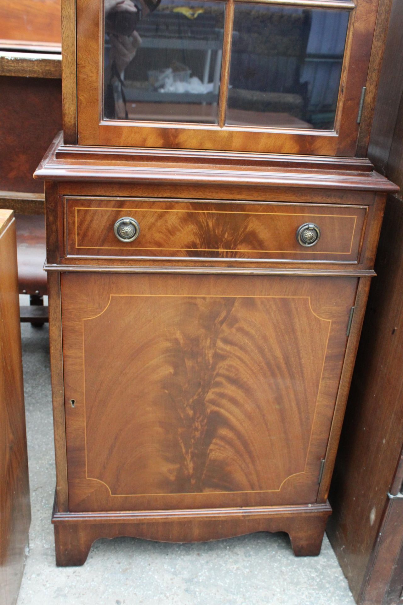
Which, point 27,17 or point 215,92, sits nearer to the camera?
point 215,92

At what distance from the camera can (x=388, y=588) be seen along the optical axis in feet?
4.76

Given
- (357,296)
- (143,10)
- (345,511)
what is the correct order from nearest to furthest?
(143,10) → (357,296) → (345,511)

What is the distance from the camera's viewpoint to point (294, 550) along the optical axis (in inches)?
62.7

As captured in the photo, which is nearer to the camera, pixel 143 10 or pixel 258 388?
pixel 143 10

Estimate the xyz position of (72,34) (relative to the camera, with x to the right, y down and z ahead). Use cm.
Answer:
(-25, -52, 111)

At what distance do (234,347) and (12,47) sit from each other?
1.10m

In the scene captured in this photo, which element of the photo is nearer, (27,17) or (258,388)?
(258,388)

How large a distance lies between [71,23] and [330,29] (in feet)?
1.72

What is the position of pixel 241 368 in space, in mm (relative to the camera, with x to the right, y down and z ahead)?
(96, 159, 1370)

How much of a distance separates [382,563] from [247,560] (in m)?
0.37

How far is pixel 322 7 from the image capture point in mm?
1155

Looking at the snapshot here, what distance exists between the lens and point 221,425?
1.43 meters

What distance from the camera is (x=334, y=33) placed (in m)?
1.18

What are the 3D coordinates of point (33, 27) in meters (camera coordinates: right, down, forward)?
(-0.52, -0.86, 1.77)

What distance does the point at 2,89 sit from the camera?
1.59m

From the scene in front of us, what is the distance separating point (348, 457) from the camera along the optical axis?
5.27 feet

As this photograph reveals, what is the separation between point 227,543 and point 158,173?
1085 millimetres

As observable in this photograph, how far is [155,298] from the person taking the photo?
1.28 metres

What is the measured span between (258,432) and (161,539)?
41 centimetres

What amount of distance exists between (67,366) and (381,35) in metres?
0.99

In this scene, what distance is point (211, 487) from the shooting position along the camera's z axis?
1493 millimetres

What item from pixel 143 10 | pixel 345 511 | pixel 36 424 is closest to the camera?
pixel 143 10
